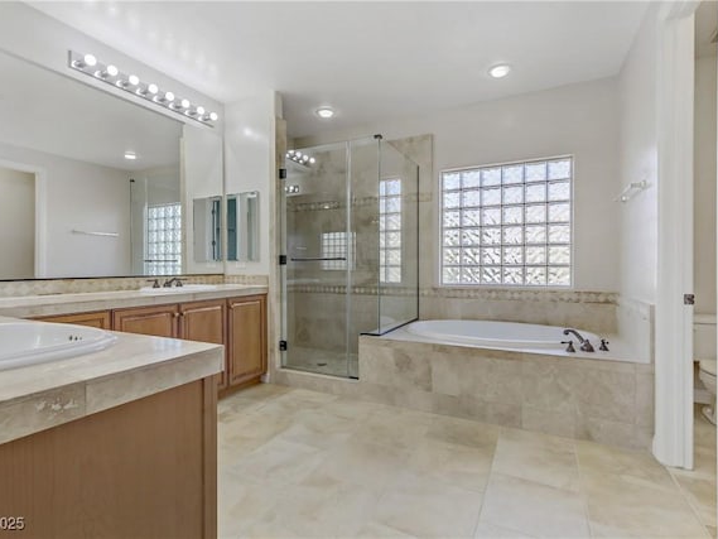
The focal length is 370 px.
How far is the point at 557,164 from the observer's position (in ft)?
10.5

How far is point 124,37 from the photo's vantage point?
7.86ft

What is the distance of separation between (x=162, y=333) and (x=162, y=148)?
155 centimetres

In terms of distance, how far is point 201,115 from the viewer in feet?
10.3

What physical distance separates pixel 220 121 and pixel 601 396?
3.60m

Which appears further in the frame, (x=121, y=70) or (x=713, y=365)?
(x=121, y=70)

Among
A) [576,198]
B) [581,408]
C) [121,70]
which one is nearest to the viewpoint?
[581,408]

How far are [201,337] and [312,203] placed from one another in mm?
1586

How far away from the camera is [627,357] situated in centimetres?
214

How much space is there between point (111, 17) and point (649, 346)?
3597mm

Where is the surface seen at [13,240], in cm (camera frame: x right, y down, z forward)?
(-195, -16, 208)

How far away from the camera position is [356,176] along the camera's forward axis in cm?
332

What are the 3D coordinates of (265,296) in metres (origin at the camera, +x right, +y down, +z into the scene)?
(-0.80, 0.23, 3.17)

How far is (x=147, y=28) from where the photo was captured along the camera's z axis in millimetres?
2311

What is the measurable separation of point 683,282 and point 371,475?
1765mm

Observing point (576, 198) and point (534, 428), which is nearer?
point (534, 428)

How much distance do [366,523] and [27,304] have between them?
179 cm

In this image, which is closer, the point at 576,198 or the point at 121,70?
the point at 121,70

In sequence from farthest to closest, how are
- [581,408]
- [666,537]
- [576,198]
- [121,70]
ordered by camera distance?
[576,198] → [121,70] → [581,408] → [666,537]

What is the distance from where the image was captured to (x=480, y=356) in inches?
94.6

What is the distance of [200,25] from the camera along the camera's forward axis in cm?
229

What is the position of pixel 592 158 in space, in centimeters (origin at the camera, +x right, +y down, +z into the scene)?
(191, -91, 305)

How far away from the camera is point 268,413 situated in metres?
2.50
